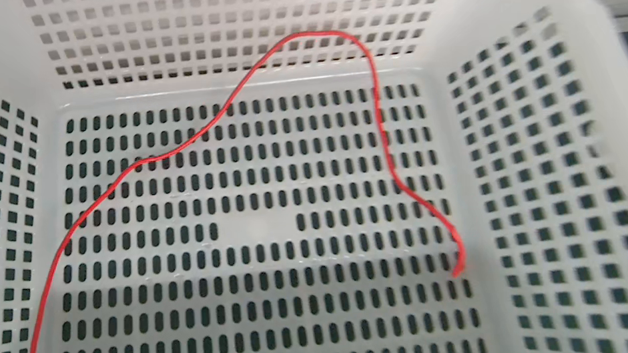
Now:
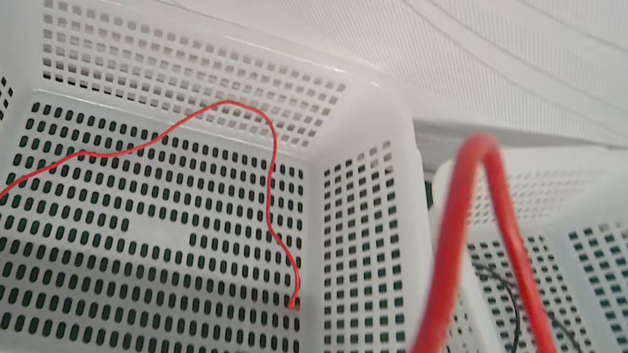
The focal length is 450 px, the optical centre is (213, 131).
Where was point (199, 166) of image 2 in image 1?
[281, 127]
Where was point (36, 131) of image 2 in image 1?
[79, 155]
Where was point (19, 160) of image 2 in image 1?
[71, 196]
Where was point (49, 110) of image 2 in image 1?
[85, 124]
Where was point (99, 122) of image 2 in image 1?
[146, 117]
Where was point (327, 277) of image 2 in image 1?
[493, 216]
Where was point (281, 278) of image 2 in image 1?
[428, 235]
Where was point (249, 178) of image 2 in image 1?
[349, 120]
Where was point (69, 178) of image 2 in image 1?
[132, 197]
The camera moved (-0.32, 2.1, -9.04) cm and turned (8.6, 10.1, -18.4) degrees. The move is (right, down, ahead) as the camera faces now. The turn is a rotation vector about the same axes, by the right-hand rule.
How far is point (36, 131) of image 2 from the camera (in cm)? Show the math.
Same point in image 1: (79, 155)
Lens distortion: small
Without the rotation = (79, 155) rotated by (-8.6, -10.1, 18.4) degrees = (-26, 166)
Shift in x = -26 - 36 = -62 px
Pixels from centre = -26 - 213 = -239 px
Depth = (focal length · move right - pixels from centre · move ahead) / shift = (450 · (-0.32) - (-239) · (-9.04)) / (-62) = (-144 - 2160.56) / (-62) = -2304.56 / (-62) = 37.2 cm
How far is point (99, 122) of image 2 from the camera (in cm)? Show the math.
Same point in image 1: (146, 117)
Lens distortion: small
Without the rotation = (146, 117) rotated by (-8.6, -10.1, 18.4) degrees = (60, 150)
Shift in x = 60 - 99 = -39 px
Pixels from centre = 60 - 213 = -153 px
Depth = (focal length · move right - pixels from centre · move ahead) / shift = (450 · (-0.32) - (-153) · (-9.04)) / (-39) = (-144 - 1383.12) / (-39) = -1527.12 / (-39) = 39.2 cm
